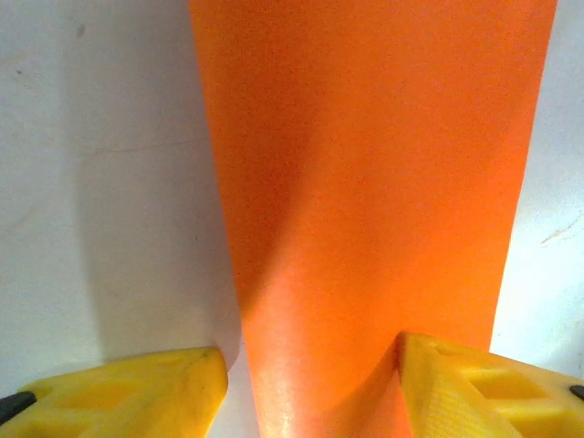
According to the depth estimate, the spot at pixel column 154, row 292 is 7.6 centimeters from the camera.
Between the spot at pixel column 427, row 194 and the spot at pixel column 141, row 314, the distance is 7.2 centimeters.
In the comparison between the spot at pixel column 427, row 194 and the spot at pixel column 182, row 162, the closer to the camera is the spot at pixel column 182, row 162.
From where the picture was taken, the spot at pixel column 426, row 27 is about 7.3 centimeters away.
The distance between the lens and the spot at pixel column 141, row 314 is 7.7 centimeters.
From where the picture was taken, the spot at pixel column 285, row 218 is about 7.7 centimeters away.
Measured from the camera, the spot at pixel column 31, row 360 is 7.2 centimeters away.
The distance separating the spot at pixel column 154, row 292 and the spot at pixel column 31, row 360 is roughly 2.7 centimeters.
